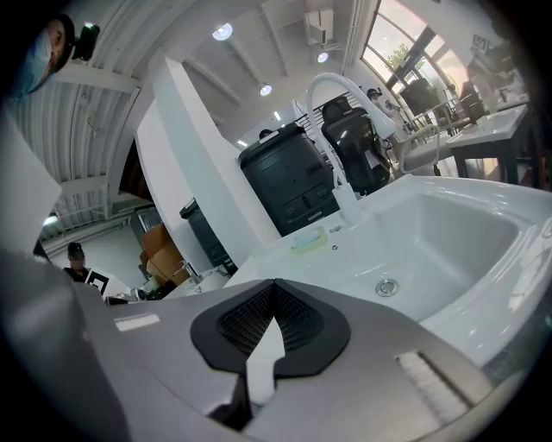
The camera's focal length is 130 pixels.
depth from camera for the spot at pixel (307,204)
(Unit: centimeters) about 78.1 centimeters
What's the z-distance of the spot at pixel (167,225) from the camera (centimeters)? about 107.5 centimeters
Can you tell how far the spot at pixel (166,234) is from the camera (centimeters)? about 112.9 centimeters
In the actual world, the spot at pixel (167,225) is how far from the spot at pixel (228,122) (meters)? about 4.709 meters
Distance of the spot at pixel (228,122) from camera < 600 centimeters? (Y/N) Y
